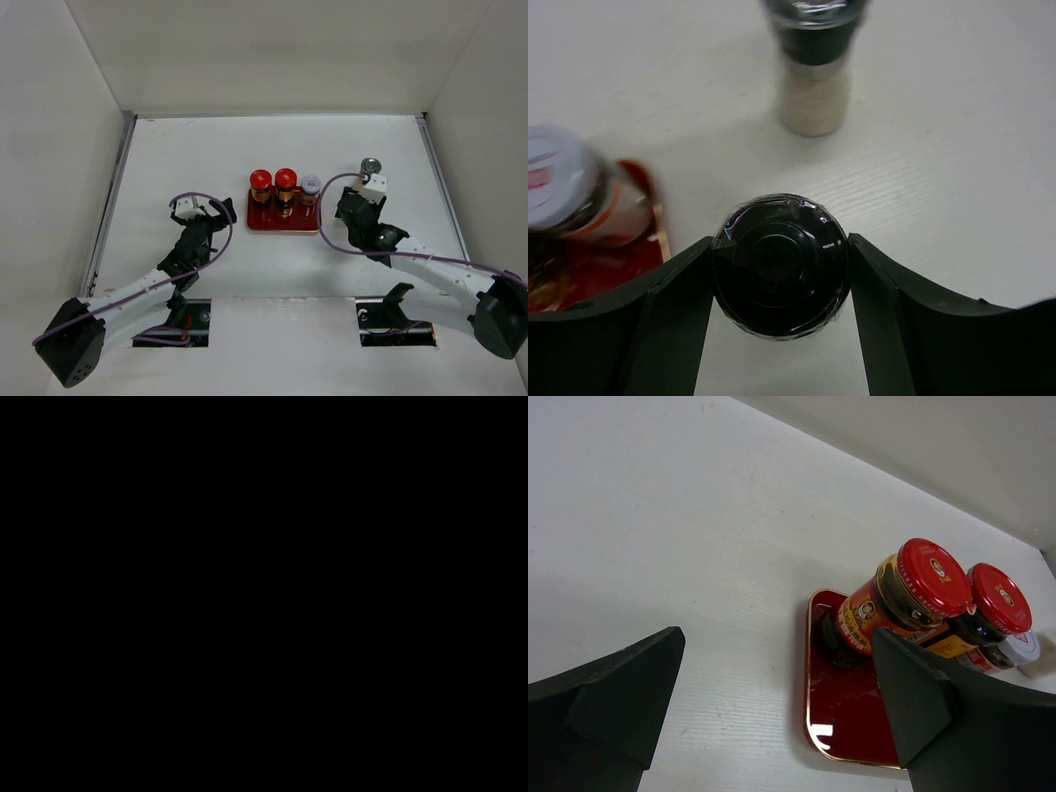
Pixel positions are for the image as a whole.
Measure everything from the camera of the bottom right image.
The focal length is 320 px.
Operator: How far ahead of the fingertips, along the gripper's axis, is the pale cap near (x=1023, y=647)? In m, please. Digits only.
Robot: 0.078
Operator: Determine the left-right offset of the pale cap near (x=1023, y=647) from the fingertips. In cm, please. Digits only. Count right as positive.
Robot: 23.7
